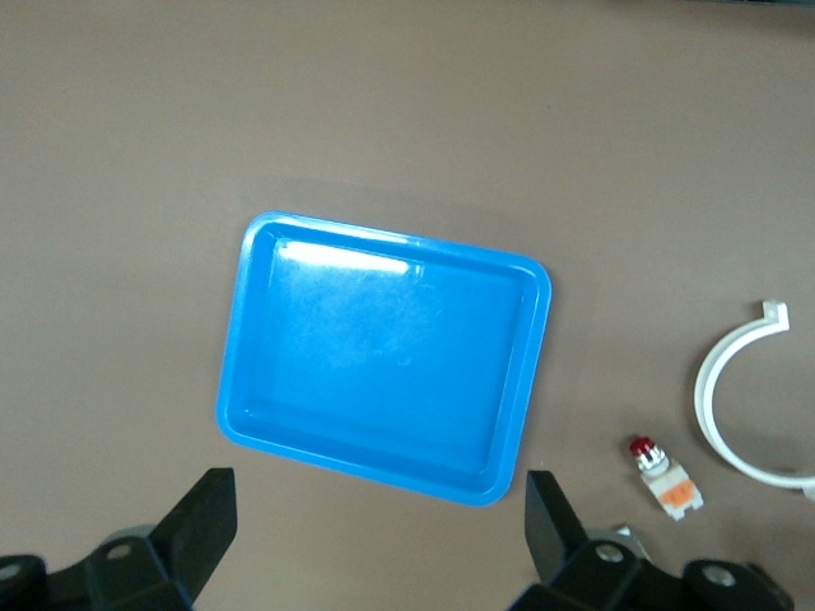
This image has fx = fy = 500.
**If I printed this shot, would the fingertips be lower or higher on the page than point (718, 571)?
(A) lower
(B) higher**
(B) higher

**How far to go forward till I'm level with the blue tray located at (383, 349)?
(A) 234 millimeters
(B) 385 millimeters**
(B) 385 millimeters

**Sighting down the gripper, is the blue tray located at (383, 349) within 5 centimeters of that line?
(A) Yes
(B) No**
(A) Yes

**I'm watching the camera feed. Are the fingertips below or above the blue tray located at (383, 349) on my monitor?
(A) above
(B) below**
(B) below

